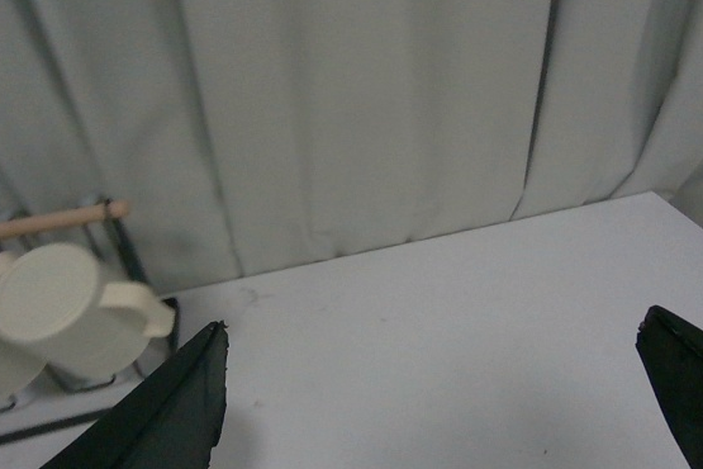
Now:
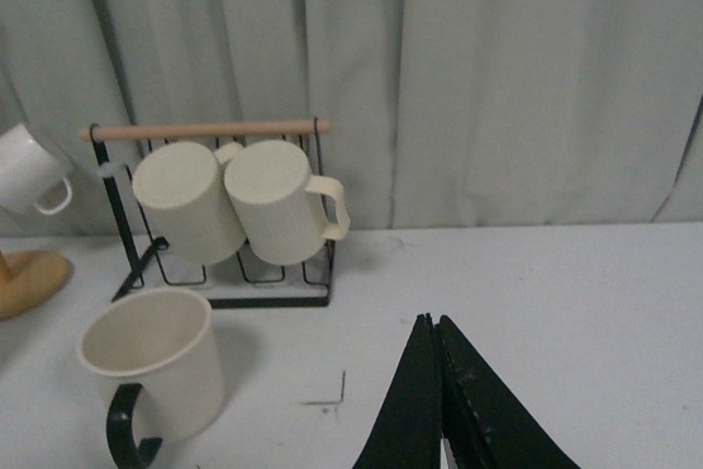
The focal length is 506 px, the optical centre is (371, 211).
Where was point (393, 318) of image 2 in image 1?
[247, 402]
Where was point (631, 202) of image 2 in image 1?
[487, 207]
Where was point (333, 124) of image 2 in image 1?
[141, 192]
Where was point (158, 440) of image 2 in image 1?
out of view
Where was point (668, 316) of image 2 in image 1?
[528, 337]
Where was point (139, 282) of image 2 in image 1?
out of view
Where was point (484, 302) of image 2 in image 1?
[345, 358]
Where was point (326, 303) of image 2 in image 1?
hidden
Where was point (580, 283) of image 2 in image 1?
[443, 312]
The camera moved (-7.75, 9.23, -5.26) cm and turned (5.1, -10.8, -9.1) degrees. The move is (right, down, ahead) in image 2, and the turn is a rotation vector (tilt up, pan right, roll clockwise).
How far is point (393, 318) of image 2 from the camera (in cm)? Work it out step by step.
Match in image 1: (247, 402)
Lens distortion: small
With the camera's turn undone = (247, 402) rotated by (-5.1, 10.8, 9.1) degrees = (310, 433)
Parallax in y = 433 - 318 = 115 px
Pixels from centre = 433 - 211 = 222 px
Depth = (focal length · move down - pixels from centre · move ahead) / parallax = (506 · 9.23 - 222 · (-5.26)) / 115 = (4670.38 - (-1167.72)) / 115 = 5838.1 / 115 = 50.8 cm
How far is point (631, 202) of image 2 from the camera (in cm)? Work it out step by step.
Match in image 1: (487, 207)
Lens distortion: small
With the camera's turn undone = (487, 207) rotated by (-5.1, 10.8, 9.1) degrees = (589, 281)
Parallax in y = 281 - 202 = 79 px
Pixels from centre = 281 - 211 = 70 px
Depth = (focal length · move down - pixels from centre · move ahead) / parallax = (506 · 9.23 - 70 · (-5.26)) / 79 = (4670.38 - (-368.2)) / 79 = 5038.58 / 79 = 63.8 cm
